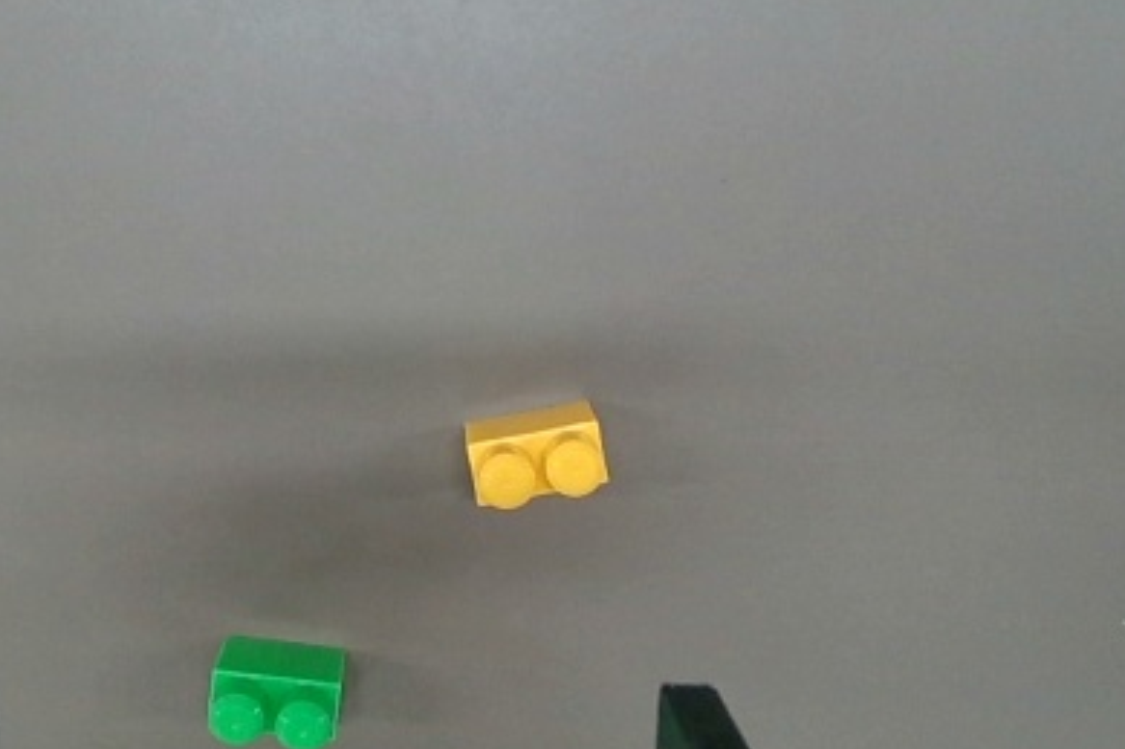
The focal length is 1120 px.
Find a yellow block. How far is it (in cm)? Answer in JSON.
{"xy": [530, 452], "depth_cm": 51.2}
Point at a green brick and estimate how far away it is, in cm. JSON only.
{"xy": [273, 683], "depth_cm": 53.9}
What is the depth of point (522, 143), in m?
0.54
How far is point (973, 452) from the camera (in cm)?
55.7
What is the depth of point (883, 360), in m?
0.55
